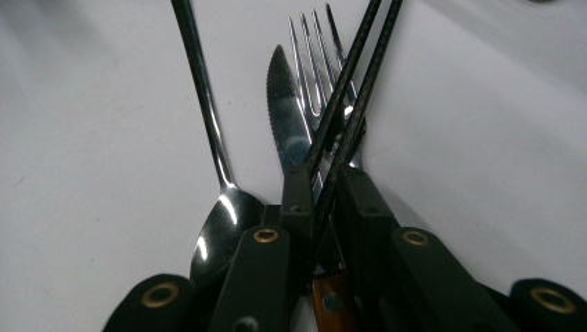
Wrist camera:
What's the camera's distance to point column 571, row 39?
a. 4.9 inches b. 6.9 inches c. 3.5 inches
a
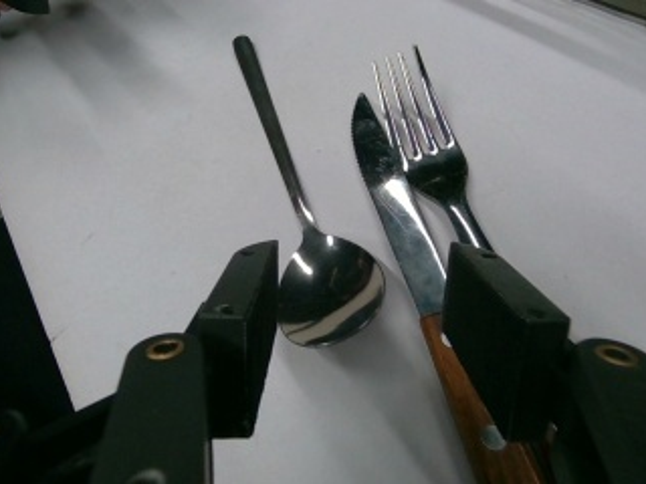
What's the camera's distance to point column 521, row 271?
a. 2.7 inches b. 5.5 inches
b
